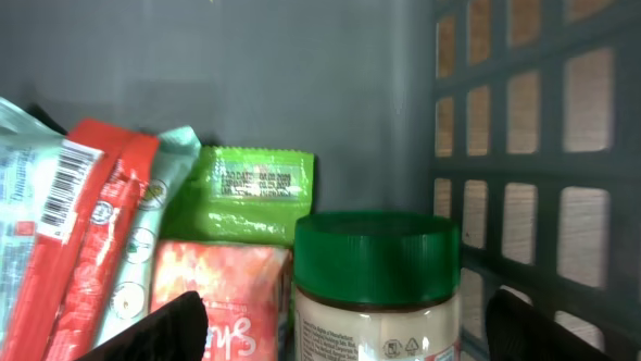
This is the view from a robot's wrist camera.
Is the red packet at 90,285 within a radius of 13cm around the gripper fingertips? (yes/no)

Yes

Does the end effector need a leftward or rightward shift to align with the bright green packet at 240,203? Use a full sentence.

In the photo, the bright green packet at 240,203 is found to the left of the gripper.

how far do I still have to push forward to be even with the bright green packet at 240,203
Answer in cm. Round it. Use a full sentence.

Depth-wise, along the approach, the bright green packet at 240,203 lies in front of the fingers by 7cm.

